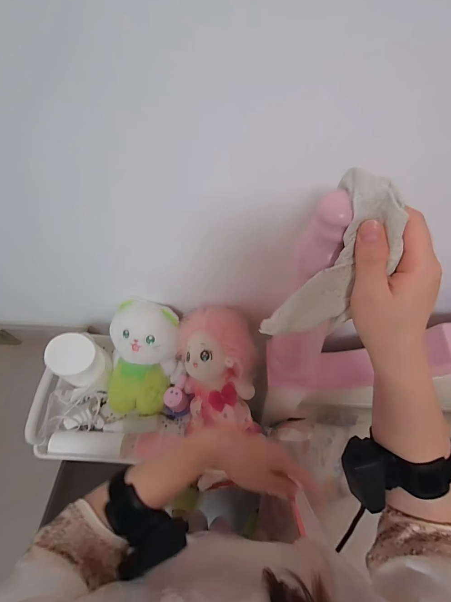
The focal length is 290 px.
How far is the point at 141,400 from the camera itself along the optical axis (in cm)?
57.9

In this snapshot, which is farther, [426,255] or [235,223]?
[235,223]

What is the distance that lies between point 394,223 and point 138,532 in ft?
1.300

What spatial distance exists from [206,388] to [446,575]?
357 mm

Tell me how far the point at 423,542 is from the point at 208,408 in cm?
32.4

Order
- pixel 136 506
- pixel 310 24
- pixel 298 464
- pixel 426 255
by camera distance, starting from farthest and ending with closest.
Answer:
1. pixel 298 464
2. pixel 310 24
3. pixel 136 506
4. pixel 426 255

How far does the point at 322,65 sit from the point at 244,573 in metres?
0.942

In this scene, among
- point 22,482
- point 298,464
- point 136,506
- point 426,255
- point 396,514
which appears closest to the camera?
point 426,255

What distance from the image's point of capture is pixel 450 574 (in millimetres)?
237

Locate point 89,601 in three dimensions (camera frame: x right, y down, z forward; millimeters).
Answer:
(-120, 266, 277)

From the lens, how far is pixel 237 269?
1000 mm

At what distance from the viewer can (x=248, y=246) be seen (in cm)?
94.9

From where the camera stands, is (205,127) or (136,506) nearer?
(136,506)

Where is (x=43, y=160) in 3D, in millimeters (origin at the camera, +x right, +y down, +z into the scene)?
(-595, -463, 963)

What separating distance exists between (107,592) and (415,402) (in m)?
0.332

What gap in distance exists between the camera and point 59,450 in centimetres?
54.6

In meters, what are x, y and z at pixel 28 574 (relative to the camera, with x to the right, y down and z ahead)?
(-0.179, 0.249, 0.285)

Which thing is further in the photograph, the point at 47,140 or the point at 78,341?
the point at 47,140

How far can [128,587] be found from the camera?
30.1 centimetres

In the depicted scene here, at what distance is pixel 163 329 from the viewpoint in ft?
1.781

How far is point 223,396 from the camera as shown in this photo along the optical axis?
511mm

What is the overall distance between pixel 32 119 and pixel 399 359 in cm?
112.3

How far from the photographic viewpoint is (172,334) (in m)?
0.553
